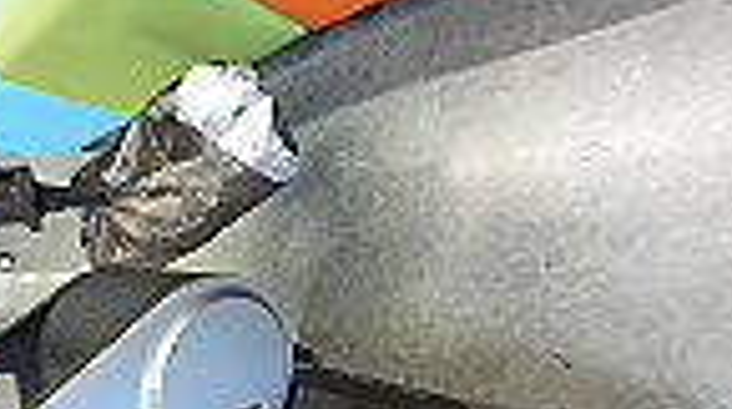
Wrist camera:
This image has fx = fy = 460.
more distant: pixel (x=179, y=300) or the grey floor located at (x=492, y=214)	The grey floor located at (x=492, y=214).
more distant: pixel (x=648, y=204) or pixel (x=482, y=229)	Pixel (x=482, y=229).
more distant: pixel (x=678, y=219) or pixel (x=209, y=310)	Pixel (x=678, y=219).
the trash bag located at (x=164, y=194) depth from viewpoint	62.7 centimetres.
